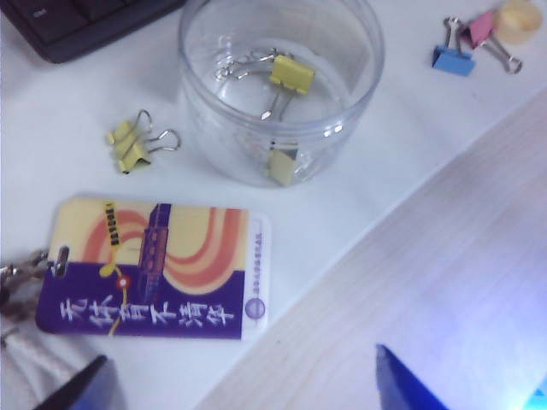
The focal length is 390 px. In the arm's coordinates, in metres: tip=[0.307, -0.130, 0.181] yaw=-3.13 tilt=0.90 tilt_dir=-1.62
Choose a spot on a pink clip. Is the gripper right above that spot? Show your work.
Pink clip: pixel (479, 29)
Going straight down, the gripper lands at: (245, 365)
Offset right in the picture ~ 0.155 m
Offset up in the picture ~ 0.224 m
Picture right, in the arm's axes = (cos(yaw), sin(yaw)) = (cos(-3.13), sin(-3.13)) = (-1.000, -0.012)
Picture up, in the arm's axes = (-sin(yaw), cos(yaw)) = (0.012, -1.000)
Move = offset right * picture right + offset up * picture up = 0.155 * (-1.000, -0.012) + 0.224 * (0.012, -1.000) = (-0.152, -0.226) m
Goal = tip + move = (0.307, -0.130) + (-0.152, -0.226) = (0.155, -0.356) m
Distance to move = sqrt((-0.152)**2 + (-0.226)**2) = 0.272 m
Lined up (within 0.02 m)? 0.272 >= 0.02, so no
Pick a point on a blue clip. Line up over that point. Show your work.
Blue clip: pixel (455, 61)
Going straight down, the gripper lands at: (245, 365)
Offset right in the picture ~ 0.132 m
Offset up in the picture ~ 0.194 m
Picture right, in the arm's axes = (cos(yaw), sin(yaw)) = (cos(-3.13), sin(-3.13)) = (-1.000, -0.012)
Picture up, in the arm's axes = (-sin(yaw), cos(yaw)) = (0.012, -1.000)
Move = offset right * picture right + offset up * picture up = 0.132 * (-1.000, -0.012) + 0.194 * (0.012, -1.000) = (-0.130, -0.196) m
Goal = tip + move = (0.307, -0.130) + (-0.130, -0.196) = (0.177, -0.326) m
Distance to move = sqrt((-0.130)**2 + (-0.196)**2) = 0.235 m
Lined up before moving (within 0.02 m)? 0.235 >= 0.02, so no
